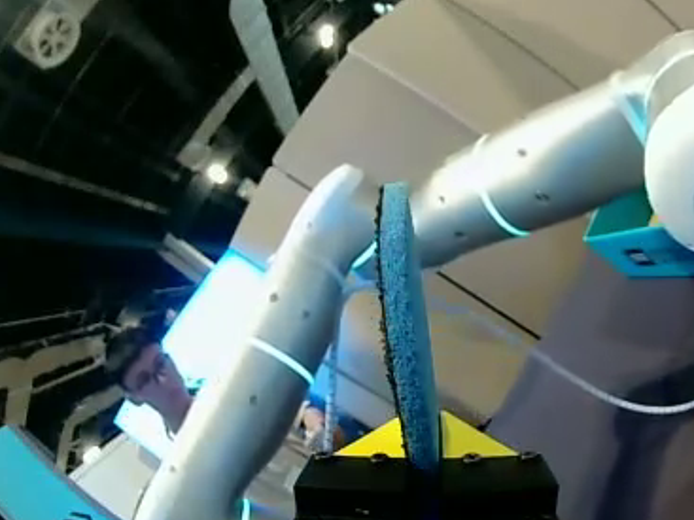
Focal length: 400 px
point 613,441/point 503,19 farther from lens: point 503,19
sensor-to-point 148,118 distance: 15.0 feet
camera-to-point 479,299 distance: 6.3 feet
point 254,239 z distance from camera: 6.8 feet
